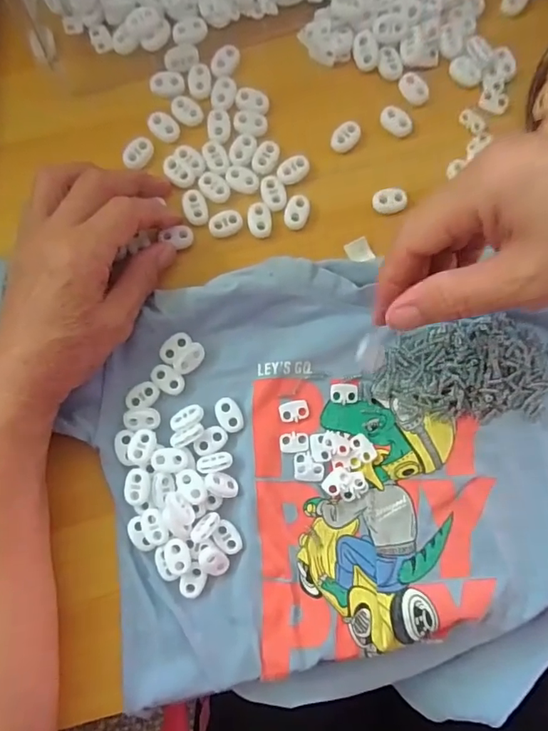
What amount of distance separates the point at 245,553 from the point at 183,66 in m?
0.32

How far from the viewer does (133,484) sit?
292 mm

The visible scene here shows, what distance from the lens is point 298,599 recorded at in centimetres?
29.6

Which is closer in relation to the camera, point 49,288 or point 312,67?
point 49,288

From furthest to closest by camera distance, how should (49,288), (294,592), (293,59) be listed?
(293,59) > (294,592) > (49,288)

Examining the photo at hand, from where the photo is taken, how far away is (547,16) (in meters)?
0.38

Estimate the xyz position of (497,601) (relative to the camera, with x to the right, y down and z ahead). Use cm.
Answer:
(13.9, 15.0, 30.4)

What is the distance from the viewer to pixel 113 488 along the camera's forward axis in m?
0.29

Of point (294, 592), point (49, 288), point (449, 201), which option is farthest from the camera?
point (294, 592)

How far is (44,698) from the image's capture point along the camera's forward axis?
0.833 ft

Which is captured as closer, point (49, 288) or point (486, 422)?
point (49, 288)

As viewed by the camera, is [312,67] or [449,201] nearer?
[449,201]

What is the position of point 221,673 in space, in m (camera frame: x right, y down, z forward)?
(-0.033, 0.193, 0.286)

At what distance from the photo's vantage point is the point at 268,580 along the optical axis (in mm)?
297

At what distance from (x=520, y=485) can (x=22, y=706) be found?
1.056 ft

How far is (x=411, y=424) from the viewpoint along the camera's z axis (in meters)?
0.33

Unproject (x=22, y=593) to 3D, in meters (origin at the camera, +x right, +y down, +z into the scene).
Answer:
(-0.142, 0.130, 0.257)

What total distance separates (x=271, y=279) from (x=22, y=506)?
19.9 centimetres

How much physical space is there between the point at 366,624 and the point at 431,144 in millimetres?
316

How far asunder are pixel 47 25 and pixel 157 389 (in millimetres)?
248

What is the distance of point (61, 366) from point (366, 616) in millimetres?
236

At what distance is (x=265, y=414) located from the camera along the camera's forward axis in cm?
31.7

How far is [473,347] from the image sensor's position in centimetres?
32.5
